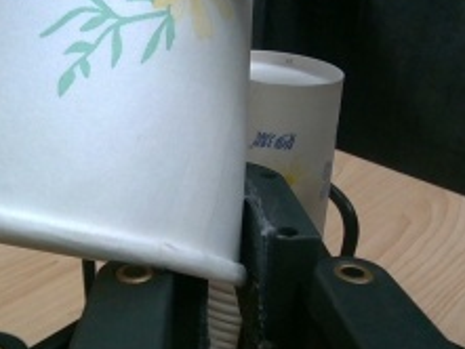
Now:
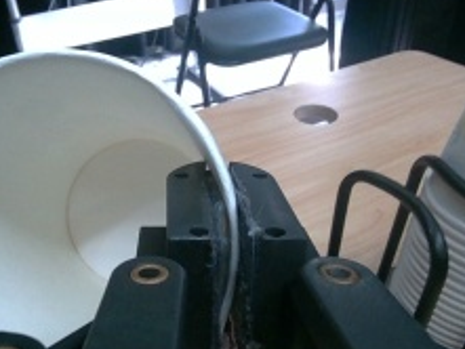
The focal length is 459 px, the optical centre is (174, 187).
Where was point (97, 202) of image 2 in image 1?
out of view
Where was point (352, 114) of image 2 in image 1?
hidden
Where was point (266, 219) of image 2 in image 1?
on the gripper
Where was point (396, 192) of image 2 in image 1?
hidden
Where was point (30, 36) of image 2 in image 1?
out of view
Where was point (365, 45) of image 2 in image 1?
hidden
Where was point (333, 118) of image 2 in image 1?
hidden
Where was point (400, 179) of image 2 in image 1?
hidden
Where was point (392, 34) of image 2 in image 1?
hidden
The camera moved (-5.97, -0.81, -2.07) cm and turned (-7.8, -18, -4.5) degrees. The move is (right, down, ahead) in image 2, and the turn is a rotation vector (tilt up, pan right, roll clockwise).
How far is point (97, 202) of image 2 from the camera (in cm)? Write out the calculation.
Match in image 1: out of view, so can't triangulate
Depth by eye ~ 18.1 cm
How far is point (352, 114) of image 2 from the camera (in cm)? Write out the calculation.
Match in image 1: hidden, so can't triangulate
Depth by eye ~ 52.4 cm
